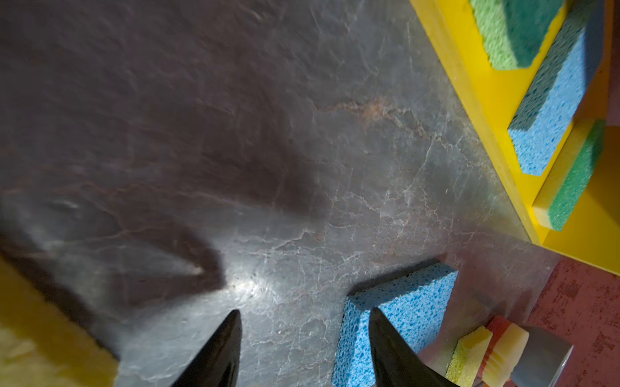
Looking through the camera, the spot at (324, 68) is about 10.2 centimetres away.
The distance from the camera to the spot at (500, 234) is 28.4 centimetres.
The photo places the spot at (313, 56) at a depth of 9.7 centimetres.
The spot at (245, 288) sits 11.1 centimetres from the camera.
From the lens, the spot at (264, 225) is about 10.7 centimetres away.
The depth at the spot at (68, 130) is 6.5 centimetres.
The photo places the spot at (367, 73) at a depth of 11.4 centimetres.
Measured in 3D, the distance from the spot at (68, 130) to the spot at (324, 68) is 9.3 centimetres.
